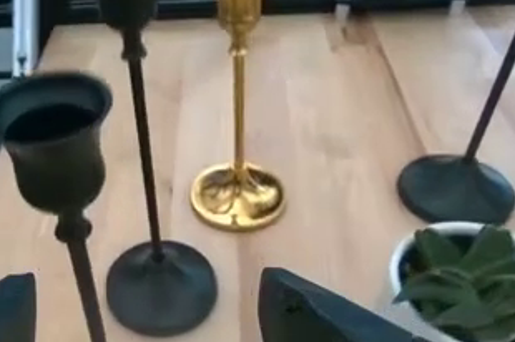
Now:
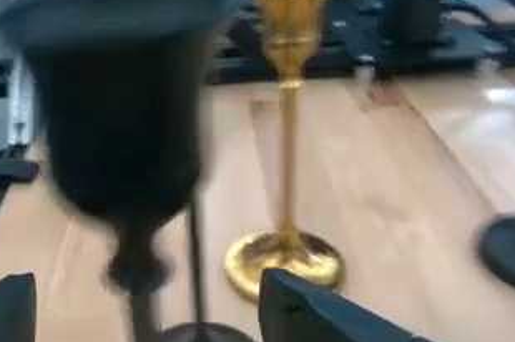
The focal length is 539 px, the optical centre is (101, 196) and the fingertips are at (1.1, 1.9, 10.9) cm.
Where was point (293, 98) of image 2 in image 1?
[242, 63]
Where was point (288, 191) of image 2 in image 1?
[238, 138]
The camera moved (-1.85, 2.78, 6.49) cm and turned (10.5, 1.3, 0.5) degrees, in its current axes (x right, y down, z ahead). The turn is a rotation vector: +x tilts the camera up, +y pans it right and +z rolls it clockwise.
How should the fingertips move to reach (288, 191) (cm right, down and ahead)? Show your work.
Match in image 1: (238, 138)
Lens distortion: small
Corrected for the turn = (238, 138) rotated by (-10.5, -1.3, -0.5) degrees = (225, 236)
Parallax in x = 225 - 288 = -63 px
Pixels from centre = 225 - 101 = 124 px
Depth = (focal length * move right - pixels from centre * move ahead) / parallax = (539 * (-1.85) - 124 * 6.49) / (-63) = (-997.15 - 804.76) / (-63) = -1801.91 / (-63) = 28.6 cm
Right of the camera = (x - centre x) * depth / focal length = (288 - 101) * 28.6 / 539 = 9.9 cm
Down from the camera = (y - centre y) * depth / focal length = (191 - 196) * 28.6 / 539 = -0.3 cm
From the fingertips = (right, down, depth) - fingertips = (9.9, -0.3, 28.6) - (1.1, 1.9, 10.9) = (8.8, -2.2, 17.7) cm
Between the fingers? no
